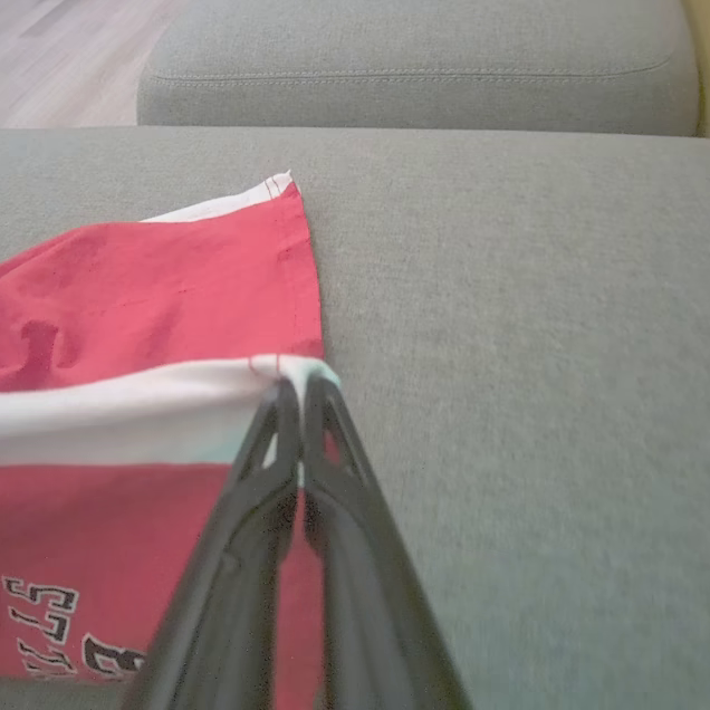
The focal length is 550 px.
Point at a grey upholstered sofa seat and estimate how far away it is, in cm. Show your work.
Position in the image: (386, 16)
Edge pixels: (185, 10), (685, 21)
Size in pixels = √((685 - 185)² + (21 - 10)²) = 500 px
Physical size ≈ 50.3 cm
Distance from the camera = focal length · physical size / size in pixels = 550 · 50.3 / 500 = 55.3 cm
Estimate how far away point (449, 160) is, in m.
0.34
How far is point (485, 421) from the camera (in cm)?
21.6
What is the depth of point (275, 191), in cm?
31.6
